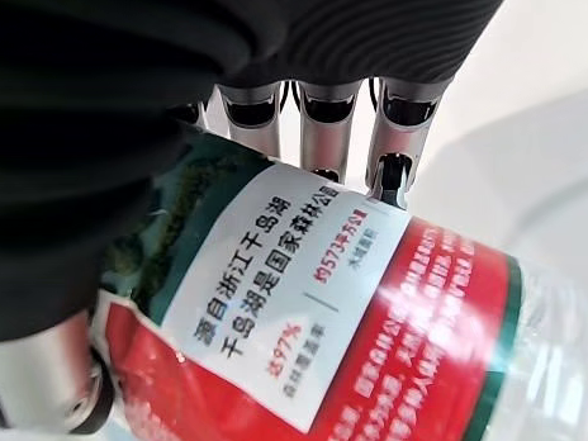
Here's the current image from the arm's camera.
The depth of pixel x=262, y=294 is 8 centimetres.
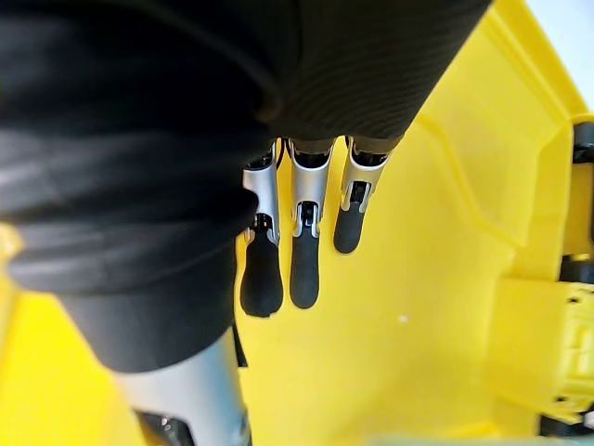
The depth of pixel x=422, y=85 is 6 centimetres.
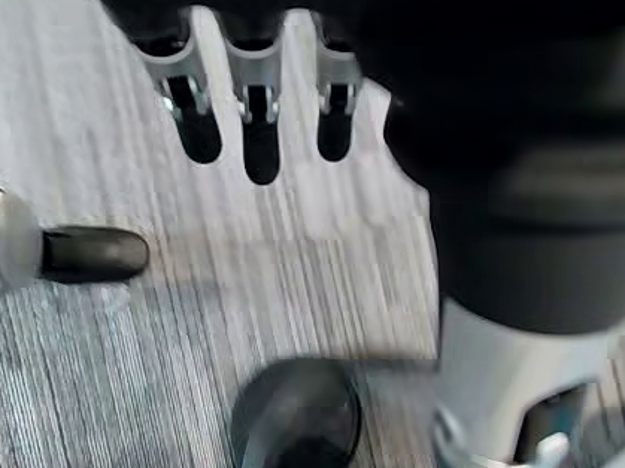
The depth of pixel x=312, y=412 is 57 centimetres.
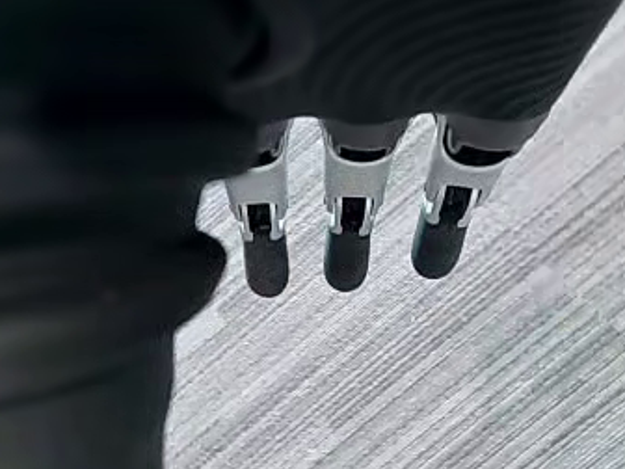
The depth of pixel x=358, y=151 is 12 centimetres.
